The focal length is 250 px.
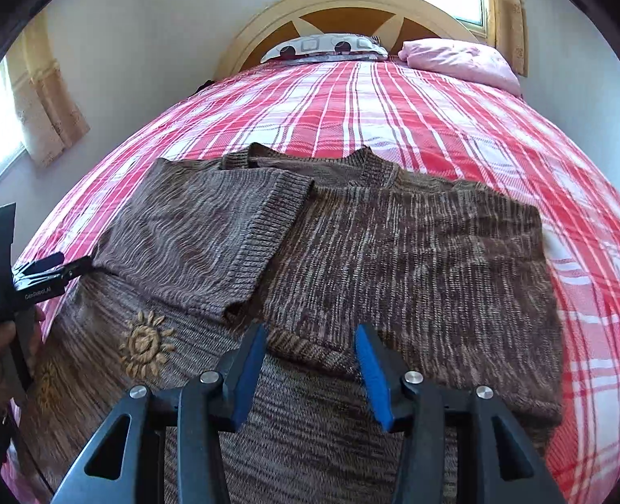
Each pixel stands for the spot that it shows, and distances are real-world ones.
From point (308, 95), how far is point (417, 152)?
35.8 cm

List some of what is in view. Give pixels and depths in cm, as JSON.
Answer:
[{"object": "sun motif", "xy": [144, 346], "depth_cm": 13.4}, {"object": "red plaid bedspread", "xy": [387, 104], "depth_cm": 39.0}, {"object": "brown knitted sweater", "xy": [408, 262], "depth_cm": 13.7}]

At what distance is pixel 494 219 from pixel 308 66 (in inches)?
43.21

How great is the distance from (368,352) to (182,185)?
262 mm

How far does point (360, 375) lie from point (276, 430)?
48 millimetres

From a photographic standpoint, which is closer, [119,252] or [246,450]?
[246,450]

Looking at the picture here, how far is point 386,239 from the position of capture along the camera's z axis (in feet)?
0.51

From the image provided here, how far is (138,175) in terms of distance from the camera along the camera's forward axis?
33.9 centimetres

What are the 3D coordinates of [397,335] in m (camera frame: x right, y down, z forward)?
(0.043, 0.040, 0.111)

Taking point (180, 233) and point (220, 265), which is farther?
point (180, 233)

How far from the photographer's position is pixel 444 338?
0.10 meters

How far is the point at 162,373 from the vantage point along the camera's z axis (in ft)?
0.39

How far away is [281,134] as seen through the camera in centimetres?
32.4

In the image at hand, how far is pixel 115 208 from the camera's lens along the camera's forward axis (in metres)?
0.28

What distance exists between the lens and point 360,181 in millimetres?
217

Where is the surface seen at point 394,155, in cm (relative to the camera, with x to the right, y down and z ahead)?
(9.4, -10.8, 25.1)

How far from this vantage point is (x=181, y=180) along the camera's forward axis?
25.7cm

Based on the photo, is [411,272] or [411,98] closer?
[411,272]
